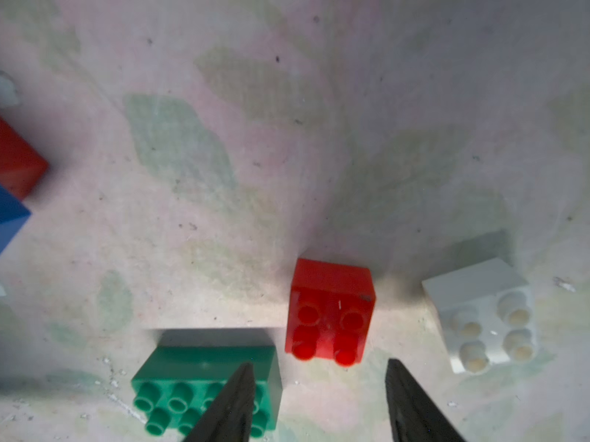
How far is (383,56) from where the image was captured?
0.082 meters

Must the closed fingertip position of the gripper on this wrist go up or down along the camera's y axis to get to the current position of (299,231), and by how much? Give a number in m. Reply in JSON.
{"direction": "up", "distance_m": 0.049}

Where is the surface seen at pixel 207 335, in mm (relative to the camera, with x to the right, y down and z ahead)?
(-45, 56, 132)

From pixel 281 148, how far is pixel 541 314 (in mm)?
134

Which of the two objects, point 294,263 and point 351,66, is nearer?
point 351,66

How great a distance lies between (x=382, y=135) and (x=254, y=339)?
10.8 cm

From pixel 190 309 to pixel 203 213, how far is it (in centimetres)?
5.0

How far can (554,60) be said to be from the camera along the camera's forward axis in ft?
0.246

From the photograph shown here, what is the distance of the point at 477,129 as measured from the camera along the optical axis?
84 millimetres

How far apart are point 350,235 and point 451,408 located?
11.2 centimetres

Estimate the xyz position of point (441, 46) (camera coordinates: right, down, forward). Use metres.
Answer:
(0.048, -0.053, 0.079)

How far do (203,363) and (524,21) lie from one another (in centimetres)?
17.6

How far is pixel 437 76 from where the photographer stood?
0.267ft

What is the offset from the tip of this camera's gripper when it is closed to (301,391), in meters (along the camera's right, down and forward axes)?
(-0.004, 0.036, 0.044)

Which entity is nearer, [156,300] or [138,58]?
[138,58]

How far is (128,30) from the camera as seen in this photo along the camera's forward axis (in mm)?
91

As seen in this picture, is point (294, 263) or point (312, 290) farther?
point (294, 263)

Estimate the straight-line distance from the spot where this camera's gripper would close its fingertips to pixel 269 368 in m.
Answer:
0.033

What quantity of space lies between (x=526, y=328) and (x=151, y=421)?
162mm

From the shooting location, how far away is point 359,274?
3.99 inches

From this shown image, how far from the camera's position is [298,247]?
0.109 meters

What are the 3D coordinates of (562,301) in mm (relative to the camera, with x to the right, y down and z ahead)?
(119, 33, 100)

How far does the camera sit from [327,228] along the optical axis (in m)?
0.104

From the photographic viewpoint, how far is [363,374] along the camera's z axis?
0.418 feet

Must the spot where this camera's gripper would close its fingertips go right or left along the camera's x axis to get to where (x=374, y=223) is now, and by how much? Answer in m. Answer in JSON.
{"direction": "right", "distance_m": 0.025}
